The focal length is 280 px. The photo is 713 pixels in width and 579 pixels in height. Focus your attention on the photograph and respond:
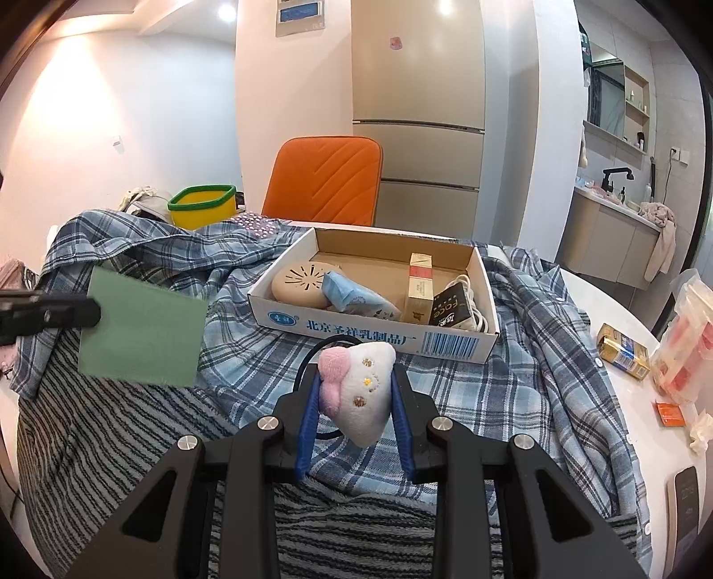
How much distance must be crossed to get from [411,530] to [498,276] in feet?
1.04

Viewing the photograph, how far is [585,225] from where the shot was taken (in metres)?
0.95

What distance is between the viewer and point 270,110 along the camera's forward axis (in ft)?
4.47

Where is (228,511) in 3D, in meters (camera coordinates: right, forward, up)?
(-0.029, 0.043, -0.048)

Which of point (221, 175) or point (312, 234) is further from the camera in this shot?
point (221, 175)

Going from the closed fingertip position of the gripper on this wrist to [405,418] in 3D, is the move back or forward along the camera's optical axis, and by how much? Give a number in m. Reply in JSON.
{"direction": "back", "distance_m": 0.046}

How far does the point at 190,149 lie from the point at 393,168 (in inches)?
101.85

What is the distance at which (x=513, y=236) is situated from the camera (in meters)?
1.16

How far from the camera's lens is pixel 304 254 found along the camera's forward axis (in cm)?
37.8

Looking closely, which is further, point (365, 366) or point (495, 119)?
point (495, 119)

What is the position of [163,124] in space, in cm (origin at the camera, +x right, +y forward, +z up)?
(-193.2, 179.5, 176.4)

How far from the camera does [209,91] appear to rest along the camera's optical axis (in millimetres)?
2110

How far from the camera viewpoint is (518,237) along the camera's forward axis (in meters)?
1.10

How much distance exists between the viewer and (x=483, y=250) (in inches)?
17.41

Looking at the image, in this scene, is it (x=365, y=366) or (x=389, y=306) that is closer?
(x=365, y=366)

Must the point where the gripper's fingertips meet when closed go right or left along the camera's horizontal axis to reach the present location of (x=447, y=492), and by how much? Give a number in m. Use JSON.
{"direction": "right", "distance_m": 0.021}

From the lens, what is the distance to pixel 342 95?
1.25m

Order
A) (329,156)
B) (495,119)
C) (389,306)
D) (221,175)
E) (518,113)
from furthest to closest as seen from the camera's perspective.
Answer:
1. (221,175)
2. (495,119)
3. (518,113)
4. (329,156)
5. (389,306)

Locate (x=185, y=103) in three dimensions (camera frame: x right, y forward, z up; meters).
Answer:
(-1.817, 1.903, 2.099)

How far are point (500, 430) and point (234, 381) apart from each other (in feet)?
0.74

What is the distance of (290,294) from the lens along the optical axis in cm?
26.4

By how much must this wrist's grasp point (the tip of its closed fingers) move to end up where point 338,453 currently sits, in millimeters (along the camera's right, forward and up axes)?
(-13, 36, -67)

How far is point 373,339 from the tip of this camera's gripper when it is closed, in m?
0.12

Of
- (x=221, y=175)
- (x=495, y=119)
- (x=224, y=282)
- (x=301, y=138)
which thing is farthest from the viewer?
(x=221, y=175)

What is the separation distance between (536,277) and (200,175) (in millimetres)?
3319

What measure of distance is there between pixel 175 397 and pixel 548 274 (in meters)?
0.48

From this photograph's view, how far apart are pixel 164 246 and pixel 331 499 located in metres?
0.34
